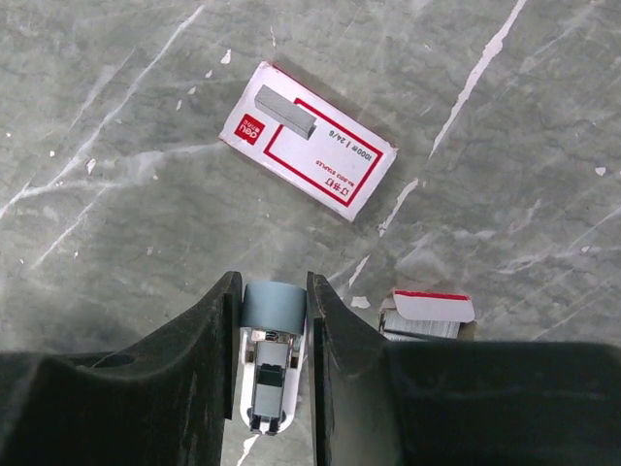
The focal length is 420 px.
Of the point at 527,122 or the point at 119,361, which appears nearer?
the point at 119,361

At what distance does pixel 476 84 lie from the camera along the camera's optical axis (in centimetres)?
18.5

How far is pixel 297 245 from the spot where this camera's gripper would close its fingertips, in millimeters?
53

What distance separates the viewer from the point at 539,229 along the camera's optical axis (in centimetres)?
19.6

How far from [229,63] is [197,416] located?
0.157 meters

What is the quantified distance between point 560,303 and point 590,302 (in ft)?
0.045

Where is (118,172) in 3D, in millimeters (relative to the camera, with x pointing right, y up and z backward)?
(-92, 29, -197)

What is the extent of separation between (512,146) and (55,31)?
213 millimetres

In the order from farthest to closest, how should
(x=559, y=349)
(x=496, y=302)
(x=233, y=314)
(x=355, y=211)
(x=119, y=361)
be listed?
(x=496, y=302)
(x=355, y=211)
(x=233, y=314)
(x=119, y=361)
(x=559, y=349)

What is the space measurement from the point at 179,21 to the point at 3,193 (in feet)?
0.397

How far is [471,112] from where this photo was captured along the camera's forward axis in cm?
18.8

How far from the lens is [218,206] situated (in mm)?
198

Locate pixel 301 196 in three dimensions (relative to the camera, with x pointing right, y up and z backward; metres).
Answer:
(-0.005, 0.017, -0.196)

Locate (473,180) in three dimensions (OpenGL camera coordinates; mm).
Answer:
(74, 24, -193)

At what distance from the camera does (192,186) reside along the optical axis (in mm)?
197

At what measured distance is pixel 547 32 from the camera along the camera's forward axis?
0.593ft

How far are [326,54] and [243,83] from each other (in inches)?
1.54

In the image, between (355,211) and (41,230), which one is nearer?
(355,211)

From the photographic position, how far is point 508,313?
8.00 inches

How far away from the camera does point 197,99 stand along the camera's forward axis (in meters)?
0.190

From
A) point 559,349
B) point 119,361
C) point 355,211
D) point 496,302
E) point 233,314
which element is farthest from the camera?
point 496,302

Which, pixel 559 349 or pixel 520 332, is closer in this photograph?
pixel 559 349

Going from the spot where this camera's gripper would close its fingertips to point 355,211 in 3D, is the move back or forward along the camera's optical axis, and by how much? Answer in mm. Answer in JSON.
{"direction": "forward", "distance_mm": 30}

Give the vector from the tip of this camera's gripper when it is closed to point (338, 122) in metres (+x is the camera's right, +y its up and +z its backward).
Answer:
(0.023, 0.063, -0.026)

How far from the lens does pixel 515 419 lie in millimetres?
31

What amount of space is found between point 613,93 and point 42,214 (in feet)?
0.880

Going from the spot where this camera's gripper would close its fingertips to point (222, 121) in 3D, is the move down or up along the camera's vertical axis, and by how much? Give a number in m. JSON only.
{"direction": "up", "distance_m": 0.069}
